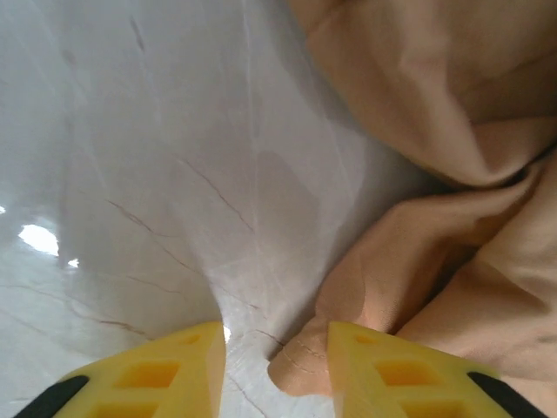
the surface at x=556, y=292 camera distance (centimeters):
8
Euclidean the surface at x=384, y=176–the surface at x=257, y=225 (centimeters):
3
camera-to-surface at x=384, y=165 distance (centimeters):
9
